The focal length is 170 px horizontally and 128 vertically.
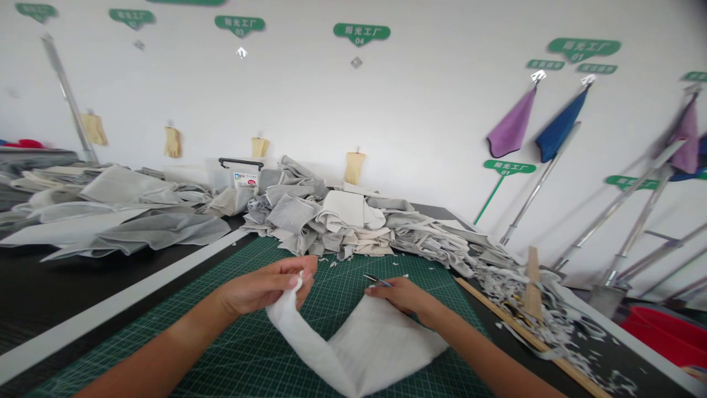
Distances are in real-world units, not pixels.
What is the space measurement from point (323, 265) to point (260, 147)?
131.5 centimetres

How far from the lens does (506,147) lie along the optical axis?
1053 millimetres

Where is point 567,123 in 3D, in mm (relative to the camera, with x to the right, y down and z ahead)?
(1248, -567, 967)

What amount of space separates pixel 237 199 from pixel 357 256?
0.572m

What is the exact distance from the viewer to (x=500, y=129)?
103.9 cm

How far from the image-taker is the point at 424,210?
1260mm

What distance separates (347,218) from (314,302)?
29.3 cm

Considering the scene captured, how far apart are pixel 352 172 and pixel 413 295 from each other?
1.080m

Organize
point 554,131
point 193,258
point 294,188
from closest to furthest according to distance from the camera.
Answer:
point 193,258 < point 294,188 < point 554,131

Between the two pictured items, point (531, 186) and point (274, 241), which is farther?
point (531, 186)

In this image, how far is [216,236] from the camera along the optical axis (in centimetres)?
55.9

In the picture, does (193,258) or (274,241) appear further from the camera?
(274,241)

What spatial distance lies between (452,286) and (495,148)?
3.845 ft

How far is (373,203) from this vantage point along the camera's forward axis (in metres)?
0.687

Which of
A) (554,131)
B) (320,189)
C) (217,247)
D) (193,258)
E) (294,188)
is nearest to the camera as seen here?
(193,258)

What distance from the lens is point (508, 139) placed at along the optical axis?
40.92 inches

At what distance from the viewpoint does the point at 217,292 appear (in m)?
0.236

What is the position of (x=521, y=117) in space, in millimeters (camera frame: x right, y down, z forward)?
(988, -614, 972)

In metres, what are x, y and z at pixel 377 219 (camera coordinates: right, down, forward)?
(0.099, 0.104, 0.608)

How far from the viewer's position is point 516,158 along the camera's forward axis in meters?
1.108

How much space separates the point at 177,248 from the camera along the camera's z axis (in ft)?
1.591

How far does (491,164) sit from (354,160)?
943 mm

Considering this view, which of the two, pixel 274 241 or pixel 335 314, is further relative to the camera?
pixel 274 241
